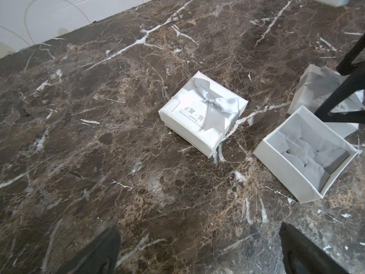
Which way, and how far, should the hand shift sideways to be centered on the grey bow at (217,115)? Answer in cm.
1.9 cm to the right
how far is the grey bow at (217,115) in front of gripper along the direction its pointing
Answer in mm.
~104 mm
